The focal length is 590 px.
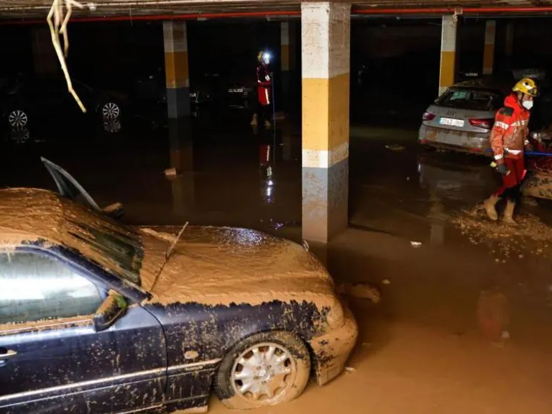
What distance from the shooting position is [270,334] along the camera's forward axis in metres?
3.98

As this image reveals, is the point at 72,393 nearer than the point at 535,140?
Yes

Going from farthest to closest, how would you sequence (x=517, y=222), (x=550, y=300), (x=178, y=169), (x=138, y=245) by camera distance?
(x=178, y=169) > (x=517, y=222) > (x=550, y=300) > (x=138, y=245)

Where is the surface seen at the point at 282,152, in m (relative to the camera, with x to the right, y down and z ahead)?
(0.15, -1.20, 12.95)

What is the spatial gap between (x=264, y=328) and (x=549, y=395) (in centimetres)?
217

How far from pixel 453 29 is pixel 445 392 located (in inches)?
498

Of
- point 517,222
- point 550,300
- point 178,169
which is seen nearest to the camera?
point 550,300

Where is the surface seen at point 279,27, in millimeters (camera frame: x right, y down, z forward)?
(175, -7809, 25831)

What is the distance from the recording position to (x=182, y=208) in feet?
29.2

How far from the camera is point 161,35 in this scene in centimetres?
2319

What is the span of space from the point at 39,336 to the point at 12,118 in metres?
13.6

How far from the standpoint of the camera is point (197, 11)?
33.5 ft

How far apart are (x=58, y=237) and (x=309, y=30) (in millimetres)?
4547

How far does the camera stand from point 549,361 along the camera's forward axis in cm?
474

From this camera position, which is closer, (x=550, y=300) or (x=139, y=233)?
(x=139, y=233)

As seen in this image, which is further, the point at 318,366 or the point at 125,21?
the point at 125,21

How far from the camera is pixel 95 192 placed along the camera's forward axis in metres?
9.81

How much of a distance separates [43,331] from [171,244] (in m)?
1.35

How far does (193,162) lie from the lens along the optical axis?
11987 millimetres

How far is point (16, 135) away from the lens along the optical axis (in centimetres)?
1507

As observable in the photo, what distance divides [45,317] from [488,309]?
4.00 metres

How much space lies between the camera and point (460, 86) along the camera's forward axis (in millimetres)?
11591

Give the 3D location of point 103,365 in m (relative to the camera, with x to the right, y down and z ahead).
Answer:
(-1.08, 0.99, 3.74)
